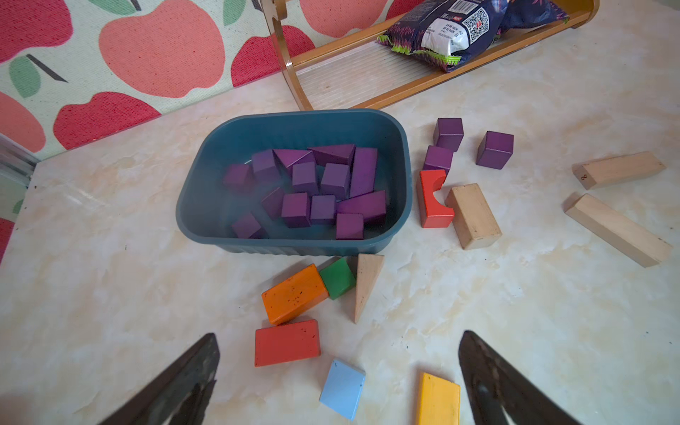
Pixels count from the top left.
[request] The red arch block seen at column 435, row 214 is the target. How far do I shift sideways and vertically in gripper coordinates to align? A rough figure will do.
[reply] Right by 11 centimeters, down by 3 centimeters
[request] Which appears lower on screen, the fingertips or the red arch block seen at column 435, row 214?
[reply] The fingertips
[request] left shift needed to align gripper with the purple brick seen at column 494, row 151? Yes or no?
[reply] No
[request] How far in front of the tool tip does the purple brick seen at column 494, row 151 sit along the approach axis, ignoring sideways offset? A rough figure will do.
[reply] 21 centimeters
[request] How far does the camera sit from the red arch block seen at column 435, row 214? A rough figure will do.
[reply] 25 centimeters
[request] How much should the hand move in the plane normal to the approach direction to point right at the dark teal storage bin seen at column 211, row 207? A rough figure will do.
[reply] Left by 15 centimeters, down by 4 centimeters
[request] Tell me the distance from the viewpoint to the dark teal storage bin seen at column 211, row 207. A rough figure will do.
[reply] 29 centimeters
